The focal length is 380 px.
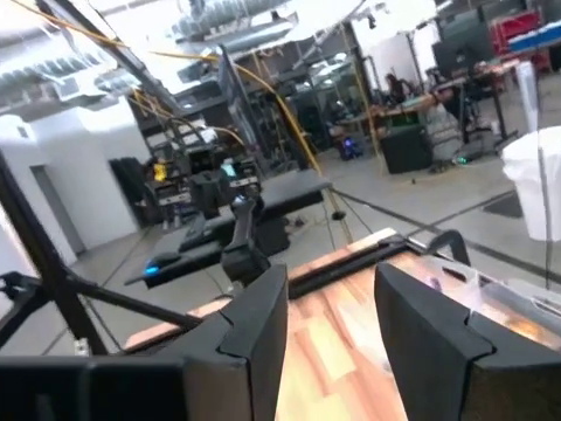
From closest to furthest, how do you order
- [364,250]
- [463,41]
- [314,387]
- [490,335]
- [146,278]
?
[490,335] → [314,387] → [364,250] → [146,278] → [463,41]

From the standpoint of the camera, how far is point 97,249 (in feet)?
20.44

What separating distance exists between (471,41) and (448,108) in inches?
34.31

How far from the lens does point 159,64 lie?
5.31m

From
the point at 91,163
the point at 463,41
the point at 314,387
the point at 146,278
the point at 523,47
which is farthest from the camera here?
the point at 91,163

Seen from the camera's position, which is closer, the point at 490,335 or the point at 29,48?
the point at 490,335

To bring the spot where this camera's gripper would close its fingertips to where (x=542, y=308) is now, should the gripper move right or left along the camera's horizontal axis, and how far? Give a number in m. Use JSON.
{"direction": "right", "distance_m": 0.326}

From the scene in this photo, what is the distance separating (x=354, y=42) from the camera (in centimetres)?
539.8

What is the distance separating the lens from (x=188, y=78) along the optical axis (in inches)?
218.26

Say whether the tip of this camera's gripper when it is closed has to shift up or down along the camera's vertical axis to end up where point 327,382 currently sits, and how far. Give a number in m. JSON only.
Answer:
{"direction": "down", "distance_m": 0.238}

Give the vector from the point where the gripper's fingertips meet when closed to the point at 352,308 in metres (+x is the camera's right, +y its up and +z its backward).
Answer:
(0.124, -0.171, -0.624)

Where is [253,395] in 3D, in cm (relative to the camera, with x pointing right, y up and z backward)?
(-0.4, -3.0, -6.1)

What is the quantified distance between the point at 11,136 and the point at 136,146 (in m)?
1.56

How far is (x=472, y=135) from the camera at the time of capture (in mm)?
4767

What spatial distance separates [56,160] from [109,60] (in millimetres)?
2136

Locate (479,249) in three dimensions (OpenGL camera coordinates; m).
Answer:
(1.310, -0.258, -2.411)

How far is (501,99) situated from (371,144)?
1935mm

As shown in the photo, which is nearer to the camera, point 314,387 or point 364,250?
point 314,387

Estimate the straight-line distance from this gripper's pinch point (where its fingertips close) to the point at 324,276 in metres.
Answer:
0.79

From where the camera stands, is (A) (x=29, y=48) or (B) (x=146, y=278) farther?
(A) (x=29, y=48)

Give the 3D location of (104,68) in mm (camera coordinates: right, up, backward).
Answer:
(-2158, 1748, -4787)

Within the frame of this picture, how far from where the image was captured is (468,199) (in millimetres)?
3291

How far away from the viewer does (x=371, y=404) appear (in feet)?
1.61

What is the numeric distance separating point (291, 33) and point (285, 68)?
0.52m

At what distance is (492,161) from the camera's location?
4024 millimetres

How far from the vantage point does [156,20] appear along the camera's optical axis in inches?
171.61

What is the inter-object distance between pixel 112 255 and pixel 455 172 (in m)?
4.73
